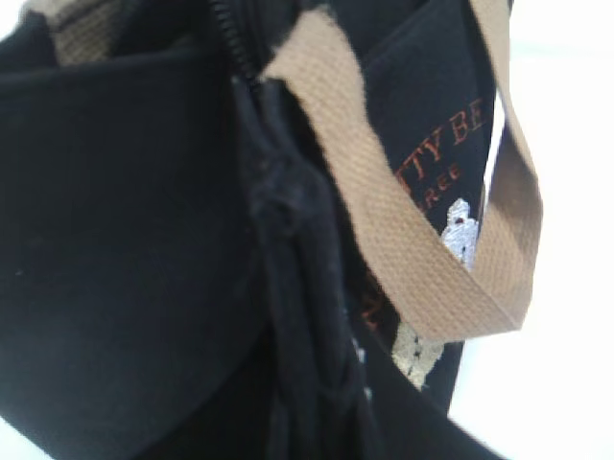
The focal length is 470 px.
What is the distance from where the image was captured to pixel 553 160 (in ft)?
0.91

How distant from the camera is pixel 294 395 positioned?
7.9cm

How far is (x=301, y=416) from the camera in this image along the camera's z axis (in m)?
0.08

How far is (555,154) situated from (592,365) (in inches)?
4.92

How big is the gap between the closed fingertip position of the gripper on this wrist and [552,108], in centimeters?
25.4

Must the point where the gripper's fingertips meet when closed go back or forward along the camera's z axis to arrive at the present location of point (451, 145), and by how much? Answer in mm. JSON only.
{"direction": "forward", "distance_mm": 43}

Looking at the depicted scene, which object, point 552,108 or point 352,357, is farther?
point 552,108

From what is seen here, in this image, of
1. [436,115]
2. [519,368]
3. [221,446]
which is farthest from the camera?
[519,368]

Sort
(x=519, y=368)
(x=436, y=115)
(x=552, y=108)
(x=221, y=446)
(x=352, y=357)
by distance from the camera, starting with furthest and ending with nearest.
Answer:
(x=552, y=108), (x=519, y=368), (x=436, y=115), (x=352, y=357), (x=221, y=446)

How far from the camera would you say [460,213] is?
0.590 feet

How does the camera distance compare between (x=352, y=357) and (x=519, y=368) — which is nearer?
(x=352, y=357)

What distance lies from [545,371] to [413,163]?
124mm

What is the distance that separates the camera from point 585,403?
0.662ft

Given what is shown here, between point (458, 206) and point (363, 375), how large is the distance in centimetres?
11.0

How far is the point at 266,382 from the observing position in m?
0.08

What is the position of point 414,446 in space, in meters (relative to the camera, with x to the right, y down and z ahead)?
(0.014, 0.031, 0.064)

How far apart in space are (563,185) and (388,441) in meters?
0.24

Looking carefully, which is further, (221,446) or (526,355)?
(526,355)

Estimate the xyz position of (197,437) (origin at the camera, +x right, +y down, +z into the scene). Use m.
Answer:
(-0.016, 0.031, 0.066)

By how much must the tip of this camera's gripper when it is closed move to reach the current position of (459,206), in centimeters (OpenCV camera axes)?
(5.4, -3.6, 5.9)

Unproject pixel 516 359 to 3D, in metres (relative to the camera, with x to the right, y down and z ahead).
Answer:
(0.093, 0.064, 0.213)

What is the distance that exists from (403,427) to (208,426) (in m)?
0.03

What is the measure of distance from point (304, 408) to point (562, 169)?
0.25 metres

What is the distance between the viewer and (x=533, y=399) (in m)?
0.20

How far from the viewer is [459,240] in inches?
7.16

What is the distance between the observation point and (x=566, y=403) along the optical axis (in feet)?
0.66

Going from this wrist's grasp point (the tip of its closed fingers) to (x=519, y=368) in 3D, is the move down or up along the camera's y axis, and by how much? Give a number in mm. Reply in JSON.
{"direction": "down", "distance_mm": 35}
